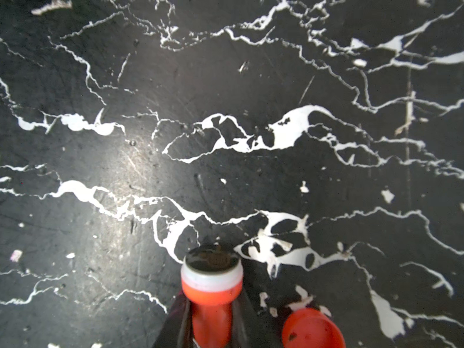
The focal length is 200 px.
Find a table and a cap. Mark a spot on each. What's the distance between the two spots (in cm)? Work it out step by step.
Table: pixel (122, 152), depth ≈ 10.1 cm
Cap: pixel (313, 331), depth ≈ 9.2 cm
Offset across the image ≈ 12.2 cm
Depth offset = 10.1 - 9.2 = 0.9 cm
Straight-line distance = sqrt(offset across the image^2 + depth offset^2) = sqrt(12.2^2 + 0.9^2) = 12.2 cm
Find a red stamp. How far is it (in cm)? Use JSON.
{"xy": [212, 290], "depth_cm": 7.3}
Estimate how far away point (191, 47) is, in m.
0.10
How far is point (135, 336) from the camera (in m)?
0.10
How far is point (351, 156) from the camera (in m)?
0.10
